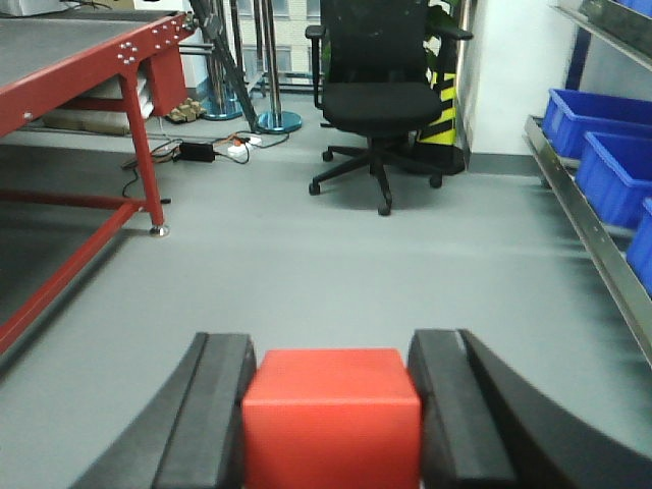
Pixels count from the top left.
Prompt: Depth of the magnetic block at column 332, row 412 from the viewer? No need to be exact. Say it as you would aloud.
Response: Nine centimetres.

Prompt: Depth of pixel column 216, row 370 from the viewer? No need to be exact. Say it as you would aloud.
Response: Ten centimetres.

Prompt: Depth of pixel column 64, row 65 from the viewer? No need to be exact. Say it as you would aloud.
Response: One hundred forty-three centimetres.

Prompt: Depth of pixel column 400, row 29 from the viewer? No need to be exact. Say it as you would aloud.
Response: Two hundred twenty-four centimetres.

Prompt: Depth of pixel column 619, row 287 from the viewer? No need to be exact. Say it as you would aloud.
Response: One hundred twenty-five centimetres.

Prompt: Depth of pixel column 447, row 360 from the viewer? No need to be exact. Say it as you would aloud.
Response: Ten centimetres.

Prompt: Compute the depth of pixel column 449, row 451 in camera coordinates. No need to be exact. Say it as you would aloud.
Response: Eight centimetres.

